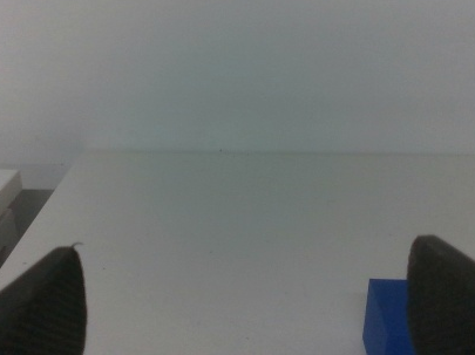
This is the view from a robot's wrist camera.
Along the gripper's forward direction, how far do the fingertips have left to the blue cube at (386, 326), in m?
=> Around 0.158 m
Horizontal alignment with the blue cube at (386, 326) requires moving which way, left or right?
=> Right
